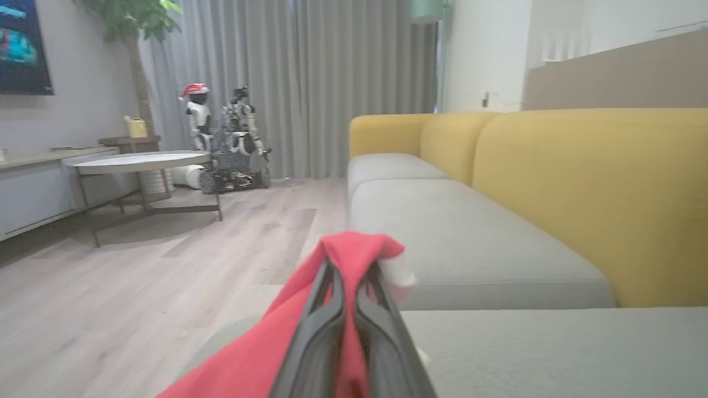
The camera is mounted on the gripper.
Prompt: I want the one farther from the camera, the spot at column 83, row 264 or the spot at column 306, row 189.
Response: The spot at column 306, row 189.

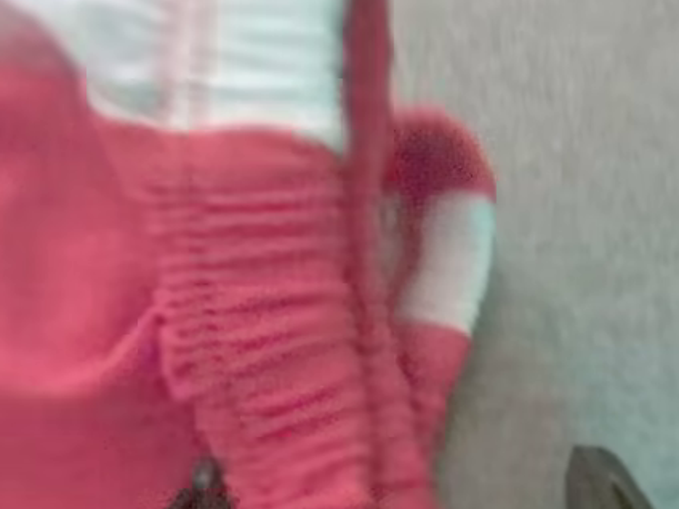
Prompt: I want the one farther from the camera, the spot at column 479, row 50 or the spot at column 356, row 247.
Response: The spot at column 479, row 50.

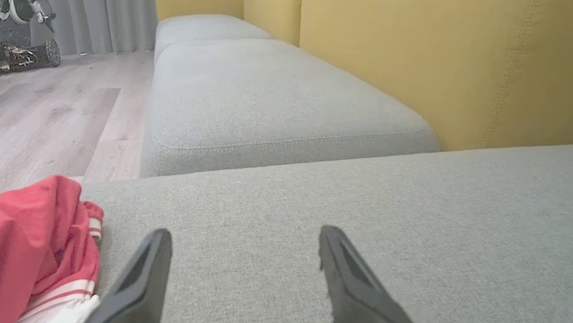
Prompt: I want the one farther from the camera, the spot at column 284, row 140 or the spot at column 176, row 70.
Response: The spot at column 176, row 70.

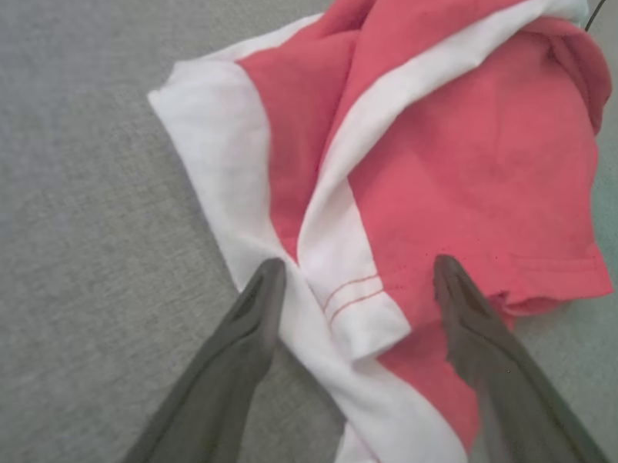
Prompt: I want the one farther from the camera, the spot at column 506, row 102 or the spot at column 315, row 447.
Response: The spot at column 506, row 102.

